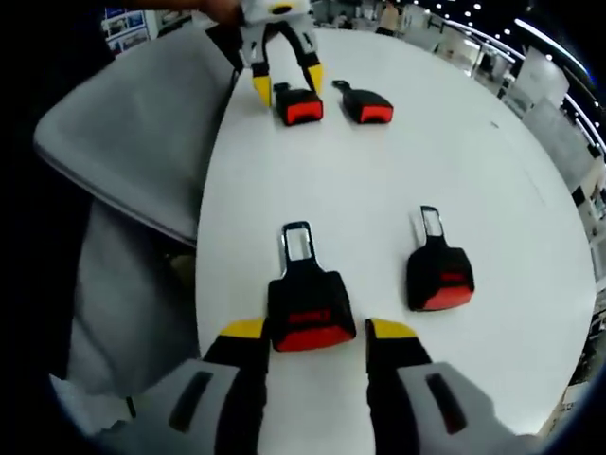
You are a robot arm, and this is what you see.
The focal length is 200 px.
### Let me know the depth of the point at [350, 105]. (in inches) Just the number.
8.7

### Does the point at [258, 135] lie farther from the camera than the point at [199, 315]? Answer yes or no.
yes

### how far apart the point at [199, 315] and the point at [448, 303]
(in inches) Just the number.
7.3

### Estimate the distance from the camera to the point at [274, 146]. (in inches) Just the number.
8.0

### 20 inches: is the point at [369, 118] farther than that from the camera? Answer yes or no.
no

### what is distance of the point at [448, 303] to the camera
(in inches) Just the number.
4.4

